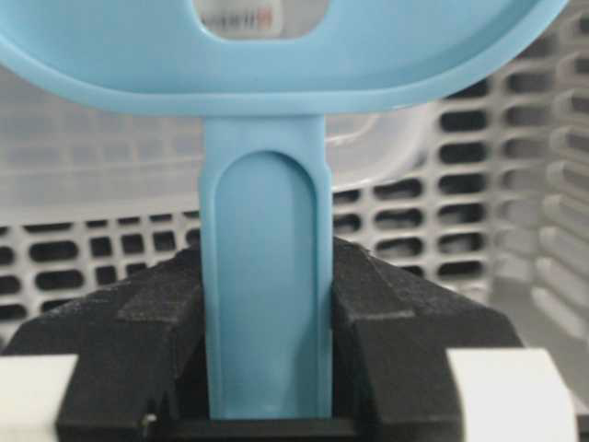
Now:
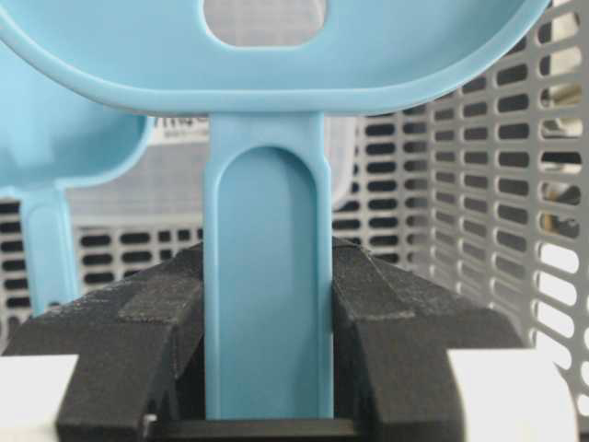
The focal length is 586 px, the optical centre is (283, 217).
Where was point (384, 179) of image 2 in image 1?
[465, 109]
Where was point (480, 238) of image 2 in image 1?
out of view
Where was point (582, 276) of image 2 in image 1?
out of view
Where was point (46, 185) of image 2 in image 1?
out of view
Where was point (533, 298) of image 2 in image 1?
out of view
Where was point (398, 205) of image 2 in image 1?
[487, 155]
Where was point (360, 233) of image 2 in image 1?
[422, 203]
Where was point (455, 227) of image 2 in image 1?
out of view
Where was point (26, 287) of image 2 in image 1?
out of view
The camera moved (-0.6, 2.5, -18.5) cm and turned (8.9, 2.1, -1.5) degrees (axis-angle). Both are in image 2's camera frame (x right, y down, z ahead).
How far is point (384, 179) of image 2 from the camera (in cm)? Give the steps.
Same point in image 1: (465, 109)
Lens distortion: small
With the camera's turn undone = (465, 109) rotated by (-8.9, -2.1, 1.5) degrees = (441, 206)
Shift in x = 441 − 384 = 57 px
Pixels from centre = 441 − 283 = 158 px
Depth = (focal length × move right − pixels from centre × move ahead) / shift = (586 × (-0.6) − 158 × (-18.5)) / 57 = (-351.6 − (-2923)) / 57 = 2571.4 / 57 = 45.1 cm
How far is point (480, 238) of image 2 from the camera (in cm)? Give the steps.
Same point in image 1: out of view, so can't triangulate
Depth ≈ 37.6 cm
